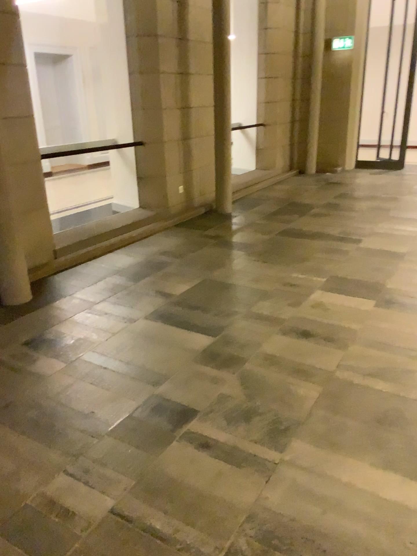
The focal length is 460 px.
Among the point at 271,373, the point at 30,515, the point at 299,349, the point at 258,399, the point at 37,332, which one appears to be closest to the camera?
the point at 30,515

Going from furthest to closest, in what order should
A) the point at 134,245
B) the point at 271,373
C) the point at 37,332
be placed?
the point at 134,245 > the point at 37,332 > the point at 271,373

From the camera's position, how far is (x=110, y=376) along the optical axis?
2561 mm

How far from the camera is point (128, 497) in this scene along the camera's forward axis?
5.79 ft

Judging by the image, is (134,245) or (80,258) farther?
(134,245)

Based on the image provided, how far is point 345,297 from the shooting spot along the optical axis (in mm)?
3467

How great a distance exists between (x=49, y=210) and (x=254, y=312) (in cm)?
258

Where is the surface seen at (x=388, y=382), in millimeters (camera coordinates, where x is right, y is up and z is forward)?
(963, -586, 2445)

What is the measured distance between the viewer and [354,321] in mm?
3109

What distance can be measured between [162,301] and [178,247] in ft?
4.34

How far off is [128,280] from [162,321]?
2.77 ft

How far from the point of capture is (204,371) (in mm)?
2600

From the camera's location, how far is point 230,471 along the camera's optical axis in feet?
6.18

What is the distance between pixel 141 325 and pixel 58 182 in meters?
2.34

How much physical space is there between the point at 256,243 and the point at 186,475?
3.18 metres

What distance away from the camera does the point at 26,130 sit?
3.38 m

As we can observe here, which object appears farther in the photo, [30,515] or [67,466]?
[67,466]

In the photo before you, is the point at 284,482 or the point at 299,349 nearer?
the point at 284,482

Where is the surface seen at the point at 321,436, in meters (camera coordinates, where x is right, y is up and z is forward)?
(0.51, -0.74, 2.07)

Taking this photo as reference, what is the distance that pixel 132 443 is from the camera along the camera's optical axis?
205cm

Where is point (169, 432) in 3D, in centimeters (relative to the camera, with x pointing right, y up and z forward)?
(-18, -74, 212)

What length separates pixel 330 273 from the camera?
3926mm

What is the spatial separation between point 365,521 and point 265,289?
2.16m
